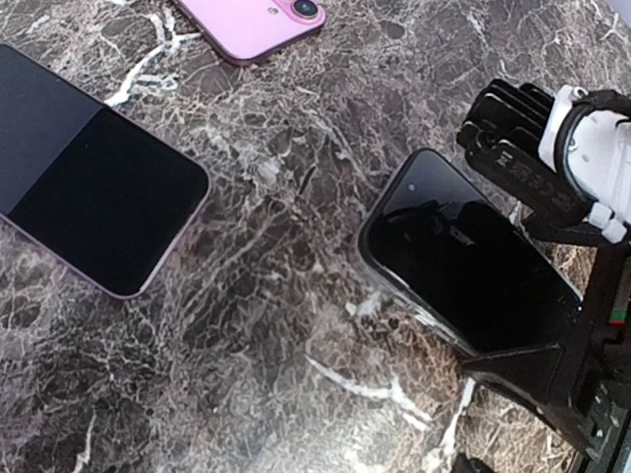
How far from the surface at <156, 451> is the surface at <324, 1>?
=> Roughly 26.4 centimetres
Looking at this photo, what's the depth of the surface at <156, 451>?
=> Roughly 16.9 centimetres
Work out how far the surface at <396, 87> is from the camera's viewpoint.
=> Roughly 25.6 centimetres
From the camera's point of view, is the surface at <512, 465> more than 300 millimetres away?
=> Nope
